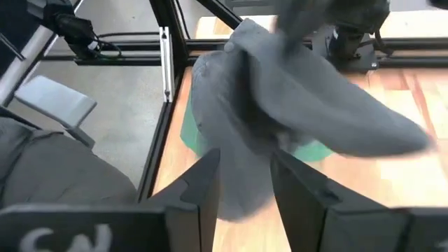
the green tray @ (x=189, y=133) along-axis offset from the fingertips = 0.251 meters
TCP lateral offset to the green tray @ (x=189, y=133) = left by 0.068 meters
